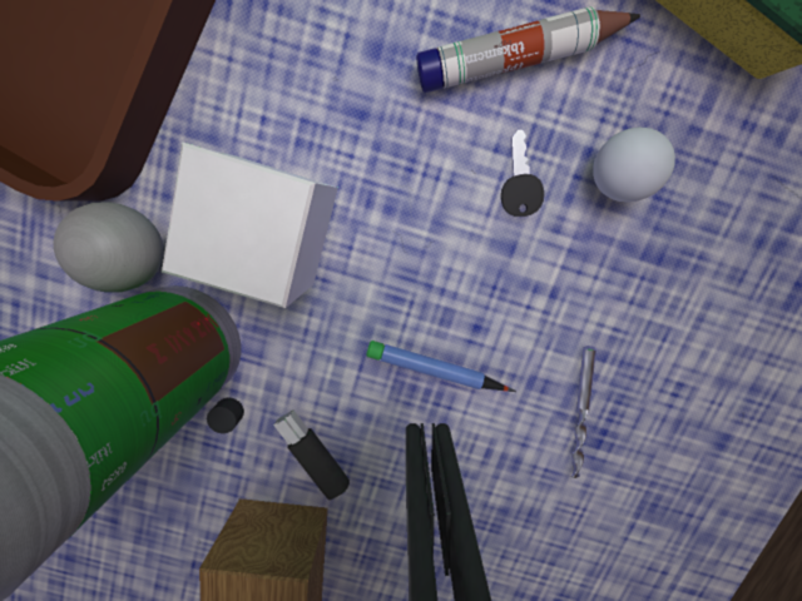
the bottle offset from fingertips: 105 mm to the left / 18 mm up / 8 mm back
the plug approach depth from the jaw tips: 79 mm
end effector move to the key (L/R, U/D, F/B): 51 mm to the right / 94 mm up / 80 mm forward
